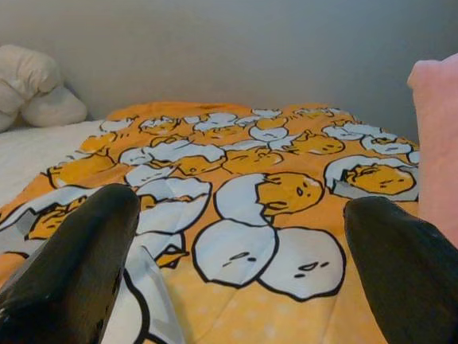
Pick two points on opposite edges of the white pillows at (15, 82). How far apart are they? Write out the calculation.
Real size ~ 23.5 cm
Endpoints: (9, 45), (21, 118)
Size in pixels = sqrt((21 - 9)**2 + (118 - 45)**2) = 74 px
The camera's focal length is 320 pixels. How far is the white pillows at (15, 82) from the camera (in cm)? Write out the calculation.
Distance = focal length * real size / size in pixels = 320 * 23.5 / 74 = 101.6 cm
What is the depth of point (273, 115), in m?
1.05
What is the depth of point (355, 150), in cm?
68.4
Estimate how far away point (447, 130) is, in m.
0.27
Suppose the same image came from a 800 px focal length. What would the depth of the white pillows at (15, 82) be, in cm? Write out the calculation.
Distance = focal length * real size / size in pixels = 800 * 23.5 / 74 = 254.1 cm
